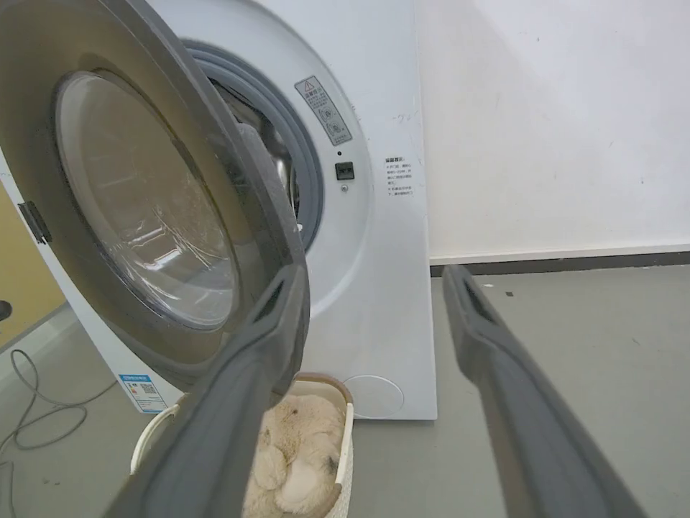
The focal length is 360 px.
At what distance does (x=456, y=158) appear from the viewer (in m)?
0.89

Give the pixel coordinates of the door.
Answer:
[146, 216]

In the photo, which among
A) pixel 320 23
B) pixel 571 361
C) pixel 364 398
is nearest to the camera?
pixel 320 23

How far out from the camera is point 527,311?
2.847 feet

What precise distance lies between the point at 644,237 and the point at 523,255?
322 millimetres

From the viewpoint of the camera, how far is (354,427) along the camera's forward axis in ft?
2.20

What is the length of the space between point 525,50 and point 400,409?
803mm

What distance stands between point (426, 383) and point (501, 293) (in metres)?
0.49

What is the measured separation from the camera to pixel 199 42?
1.307 feet

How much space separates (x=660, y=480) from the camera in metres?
0.48

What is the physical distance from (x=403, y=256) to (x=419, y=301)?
3.06 inches

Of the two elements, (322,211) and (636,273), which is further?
(636,273)

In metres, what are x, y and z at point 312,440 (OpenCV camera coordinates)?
(-0.046, 0.254, 0.495)

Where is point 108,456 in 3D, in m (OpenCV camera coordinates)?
(-0.473, 0.395, 0.717)

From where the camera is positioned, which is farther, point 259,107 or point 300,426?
point 300,426

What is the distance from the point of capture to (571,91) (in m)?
0.77

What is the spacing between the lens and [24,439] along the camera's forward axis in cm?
79.7

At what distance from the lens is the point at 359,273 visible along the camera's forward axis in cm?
49.6
